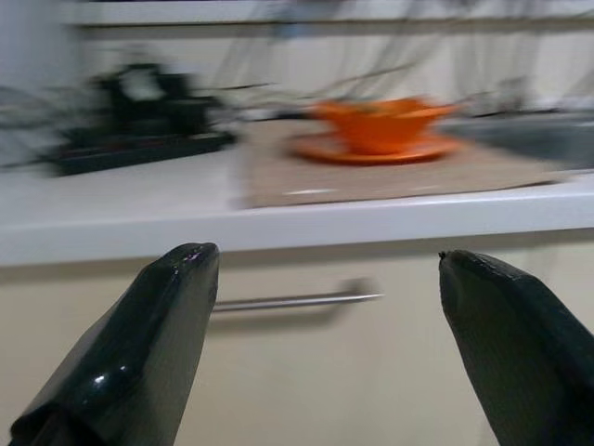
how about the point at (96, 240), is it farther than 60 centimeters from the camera Nope.
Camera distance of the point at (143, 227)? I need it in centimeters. Measured from the camera, the point at (143, 227) is 32.3 centimeters away.
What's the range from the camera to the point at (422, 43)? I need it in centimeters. In this image, the depth of the point at (422, 43) is roughly 78.7 centimeters.
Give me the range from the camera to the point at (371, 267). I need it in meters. The range from the camera to the point at (371, 267) is 0.368 meters.
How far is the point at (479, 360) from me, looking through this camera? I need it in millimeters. Along the camera's viewing axis, the point at (479, 360) is 83 millimeters out.
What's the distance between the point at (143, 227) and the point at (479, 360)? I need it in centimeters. The point at (479, 360) lies at a distance from the point at (143, 227) of about 29.9 centimeters.
